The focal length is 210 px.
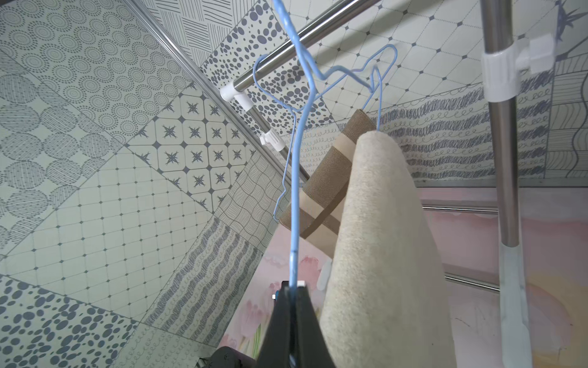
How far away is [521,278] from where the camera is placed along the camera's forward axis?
0.375 metres

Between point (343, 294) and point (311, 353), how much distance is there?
3.42 inches

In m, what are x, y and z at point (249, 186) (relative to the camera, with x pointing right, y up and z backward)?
(-0.193, -0.009, -0.891)

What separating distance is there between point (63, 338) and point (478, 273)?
0.978m

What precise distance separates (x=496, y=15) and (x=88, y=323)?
934mm

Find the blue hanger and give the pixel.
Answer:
(294, 192)

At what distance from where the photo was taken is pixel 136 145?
2.014 feet

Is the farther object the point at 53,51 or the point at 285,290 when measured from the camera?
the point at 53,51

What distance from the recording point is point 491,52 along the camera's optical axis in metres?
0.201

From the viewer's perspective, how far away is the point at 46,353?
0.494m

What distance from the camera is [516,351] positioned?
32.9 centimetres

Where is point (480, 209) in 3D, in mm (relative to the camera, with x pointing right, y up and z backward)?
(425, -54, -481)

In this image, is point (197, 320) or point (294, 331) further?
point (197, 320)

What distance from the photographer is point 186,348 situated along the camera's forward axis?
27.88 inches

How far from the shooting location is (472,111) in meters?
0.442

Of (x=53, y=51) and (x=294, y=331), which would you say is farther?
(x=53, y=51)

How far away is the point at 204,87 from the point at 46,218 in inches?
21.52

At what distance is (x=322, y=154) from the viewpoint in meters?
0.780
